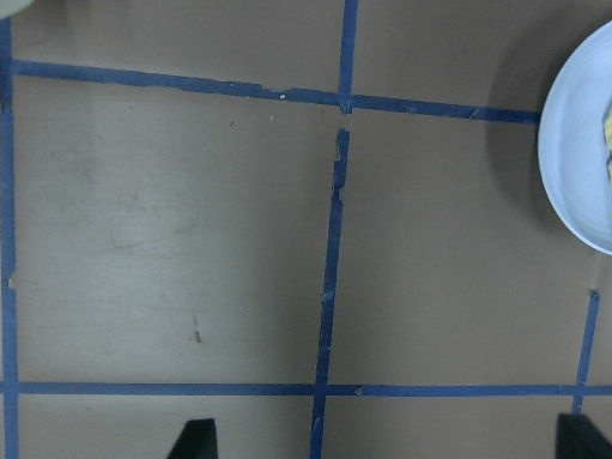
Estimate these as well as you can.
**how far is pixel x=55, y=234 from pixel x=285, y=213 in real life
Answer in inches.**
6.7 inches.

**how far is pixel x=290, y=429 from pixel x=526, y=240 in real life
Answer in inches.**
10.1 inches.

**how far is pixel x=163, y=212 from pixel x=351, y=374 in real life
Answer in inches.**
8.0 inches.

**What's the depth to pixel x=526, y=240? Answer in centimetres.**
46.4 centimetres.

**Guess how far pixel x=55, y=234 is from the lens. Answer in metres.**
0.422 metres.

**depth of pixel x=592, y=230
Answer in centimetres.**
45.6 centimetres.

